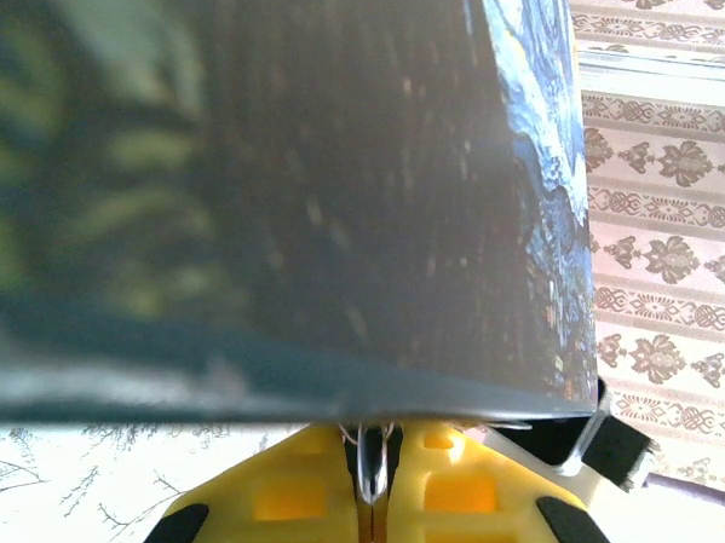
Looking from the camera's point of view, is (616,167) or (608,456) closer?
(608,456)

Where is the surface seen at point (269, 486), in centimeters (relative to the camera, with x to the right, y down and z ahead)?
(-1.4, 3.3, 7.1)

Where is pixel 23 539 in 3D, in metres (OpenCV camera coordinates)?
(-0.096, 0.076, 0.132)

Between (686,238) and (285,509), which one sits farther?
(686,238)

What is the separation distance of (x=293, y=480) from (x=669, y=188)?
76.6cm

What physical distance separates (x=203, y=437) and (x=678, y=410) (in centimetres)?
65.6

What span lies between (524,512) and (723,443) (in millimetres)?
759

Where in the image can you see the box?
(274, 165)

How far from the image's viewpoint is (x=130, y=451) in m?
0.176

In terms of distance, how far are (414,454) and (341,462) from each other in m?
0.012

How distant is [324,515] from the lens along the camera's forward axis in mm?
62

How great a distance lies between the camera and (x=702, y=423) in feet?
2.073

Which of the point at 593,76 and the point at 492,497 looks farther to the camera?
the point at 593,76

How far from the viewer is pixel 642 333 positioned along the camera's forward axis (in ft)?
2.144

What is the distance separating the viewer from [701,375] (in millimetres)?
639

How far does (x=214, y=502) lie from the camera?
0.064 metres

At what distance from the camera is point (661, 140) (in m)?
0.680

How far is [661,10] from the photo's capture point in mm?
576
